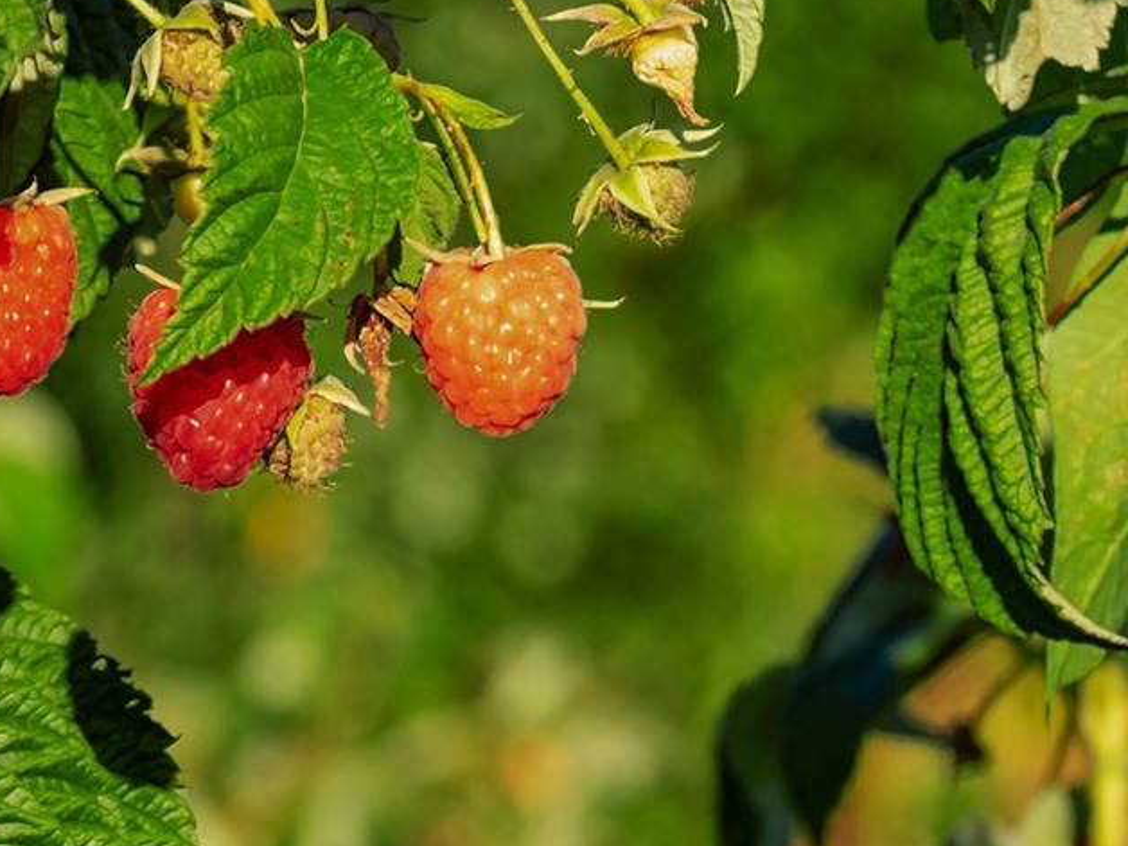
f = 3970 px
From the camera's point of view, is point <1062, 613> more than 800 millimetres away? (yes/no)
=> No.
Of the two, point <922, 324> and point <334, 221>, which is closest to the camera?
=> Point <334, 221>.
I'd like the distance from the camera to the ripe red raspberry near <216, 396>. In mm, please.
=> ~439 millimetres.
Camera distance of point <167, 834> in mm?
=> ~456 millimetres.
